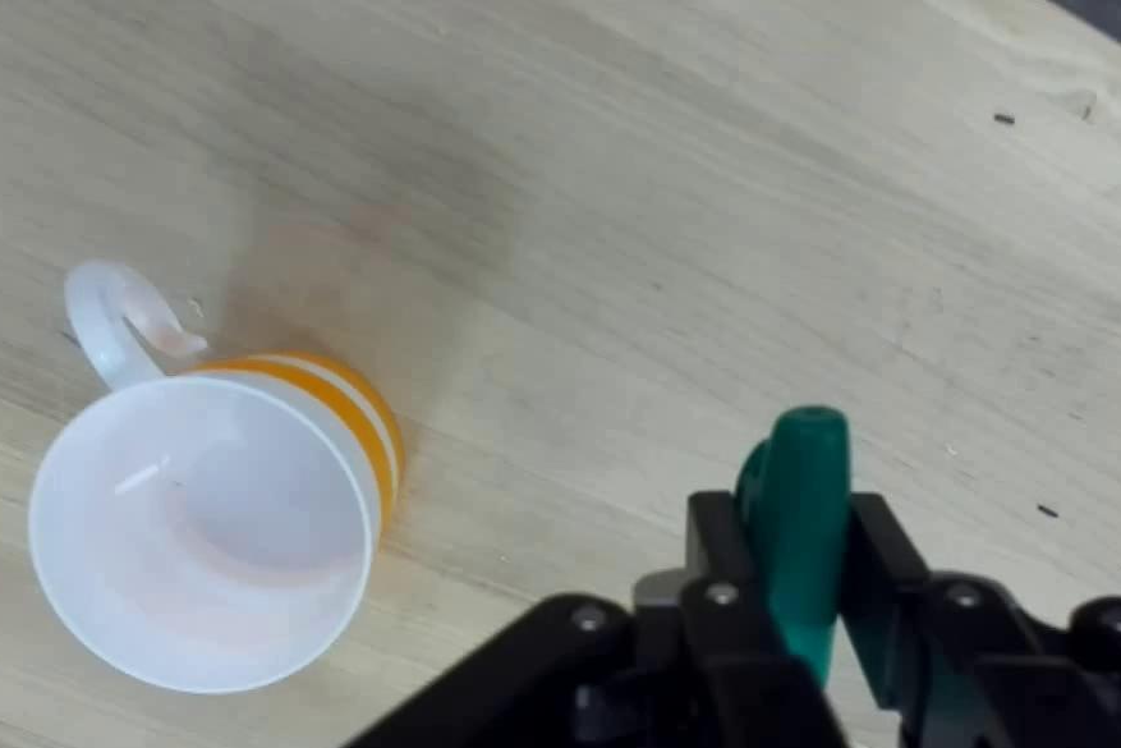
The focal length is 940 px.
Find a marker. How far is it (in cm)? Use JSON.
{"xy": [805, 512], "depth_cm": 15.3}
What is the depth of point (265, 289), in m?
0.275
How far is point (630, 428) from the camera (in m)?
0.294
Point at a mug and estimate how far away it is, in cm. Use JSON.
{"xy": [215, 536], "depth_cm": 27.6}
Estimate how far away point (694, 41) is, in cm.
27.1
